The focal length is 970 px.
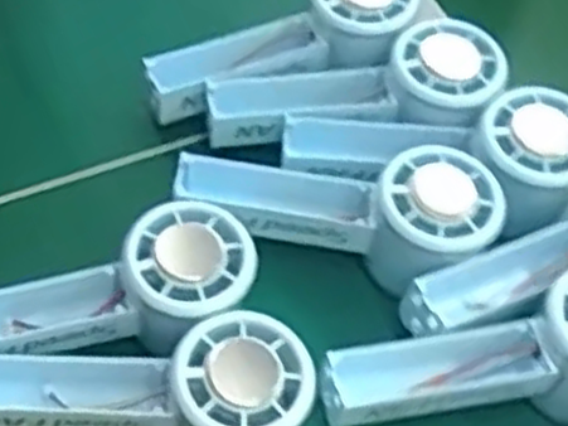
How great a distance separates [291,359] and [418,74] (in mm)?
175

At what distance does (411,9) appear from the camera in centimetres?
51.7

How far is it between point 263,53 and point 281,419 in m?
0.220

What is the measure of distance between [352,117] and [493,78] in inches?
2.86

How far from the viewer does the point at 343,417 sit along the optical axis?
0.421 m

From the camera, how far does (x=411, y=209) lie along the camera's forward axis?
0.448 meters

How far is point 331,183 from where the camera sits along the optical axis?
1.558ft

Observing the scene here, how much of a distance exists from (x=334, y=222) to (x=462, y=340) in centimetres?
8.1

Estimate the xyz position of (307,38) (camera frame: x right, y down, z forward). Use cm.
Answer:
(1.3, -9.6, 53.2)

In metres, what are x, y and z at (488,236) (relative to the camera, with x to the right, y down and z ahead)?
(0.091, 0.010, 0.448)

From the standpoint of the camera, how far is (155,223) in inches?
16.70

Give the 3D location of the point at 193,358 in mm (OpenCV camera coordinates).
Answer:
(-37, 59, 395)

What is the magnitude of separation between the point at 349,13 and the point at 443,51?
0.053 metres

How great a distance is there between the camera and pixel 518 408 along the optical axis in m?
0.451

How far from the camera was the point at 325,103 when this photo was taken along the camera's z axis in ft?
1.694

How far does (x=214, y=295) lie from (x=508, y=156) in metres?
0.162

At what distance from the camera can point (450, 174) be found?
46.4cm

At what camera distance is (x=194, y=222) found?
16.90 inches
